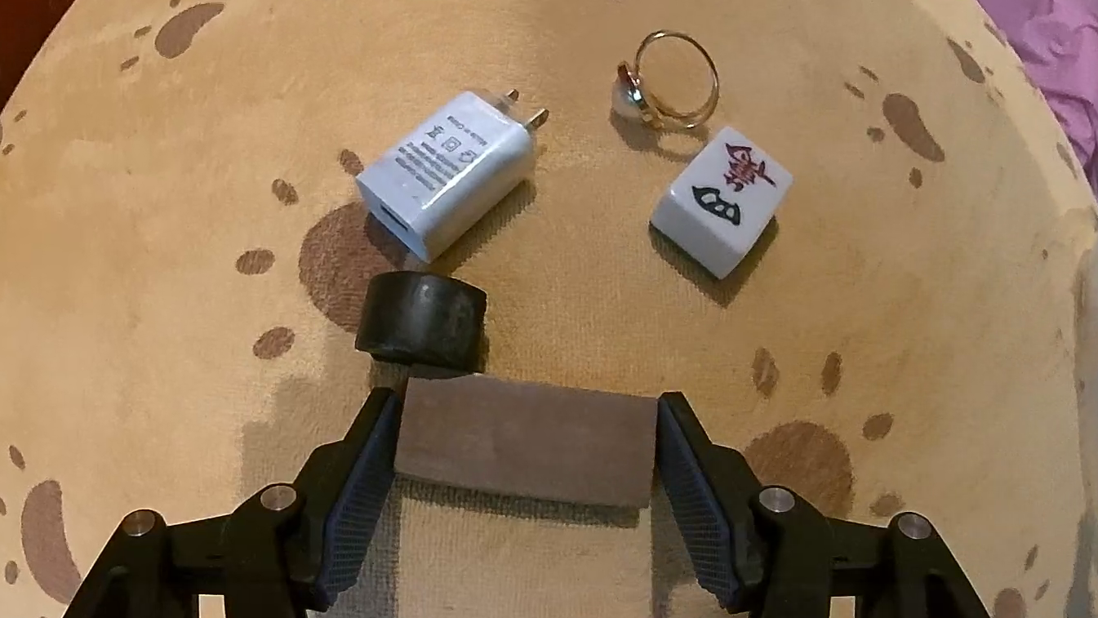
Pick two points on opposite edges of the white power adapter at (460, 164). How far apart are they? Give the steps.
True size: about 3.1 cm
Opposite edges: (423, 122), (496, 203)
Apparent size = sqrt((496 - 423)^2 + (203 - 122)^2) = 109 px
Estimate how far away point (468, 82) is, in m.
0.170
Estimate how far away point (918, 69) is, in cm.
20.4
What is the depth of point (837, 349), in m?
0.135
